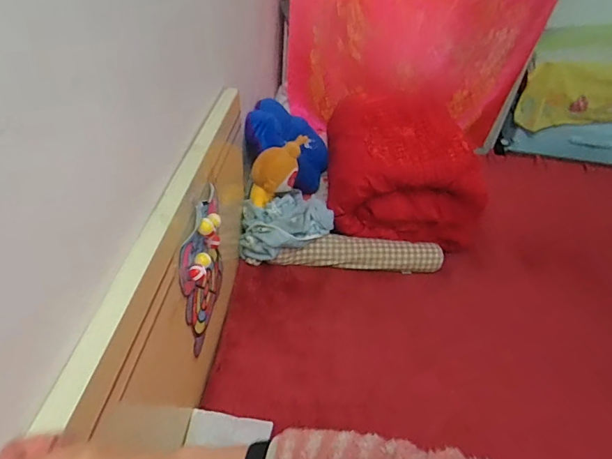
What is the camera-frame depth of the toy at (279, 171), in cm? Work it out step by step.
Edge pixels: (306, 136), (253, 203)
Physical size across the view ≈ 25.3 cm
Apparent size = √((306 - 253)² + (203 - 136)²) = 85 px
Focal length ≈ 430 px
Depth = focal length × physical size / apparent size = 430 × 25.3 / 85 = 128.0 cm
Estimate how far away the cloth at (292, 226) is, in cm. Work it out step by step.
Edge pixels: (240, 235), (333, 216)
Physical size across the view ≈ 28.8 cm
Apparent size = √((333 - 240)² + (235 - 216)²) = 95 px
Depth = focal length × physical size / apparent size = 430 × 28.8 / 95 = 130.4 cm
